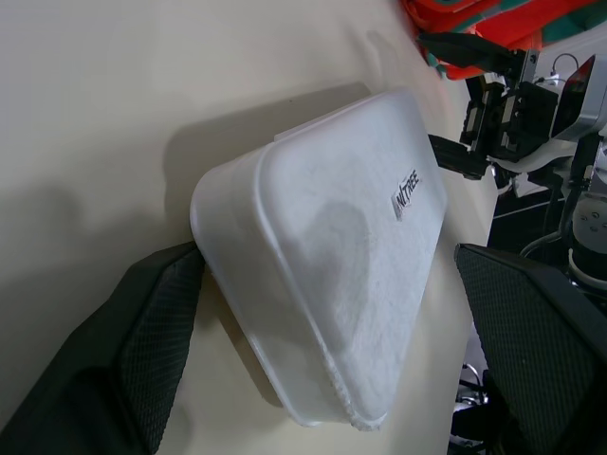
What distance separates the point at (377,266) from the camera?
4.5 inches
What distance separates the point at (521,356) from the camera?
2.9 inches
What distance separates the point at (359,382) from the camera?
3.5 inches
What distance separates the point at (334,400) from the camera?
3.5 inches
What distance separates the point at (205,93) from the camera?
4.5 inches
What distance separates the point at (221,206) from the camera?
3.3 inches
